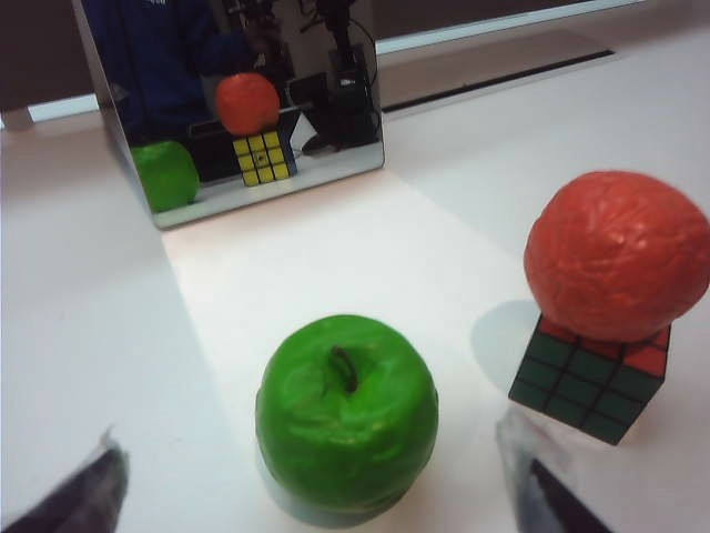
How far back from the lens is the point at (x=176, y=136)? The distance from the camera to the point at (x=176, y=136) comes out to 0.349 m.
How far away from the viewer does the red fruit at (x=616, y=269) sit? The camera is separated from the red fruit at (x=616, y=269) by 0.194 m.
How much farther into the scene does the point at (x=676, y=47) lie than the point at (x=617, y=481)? Measured from the camera, the point at (x=676, y=47) sits behind the point at (x=617, y=481) by 0.457 m.
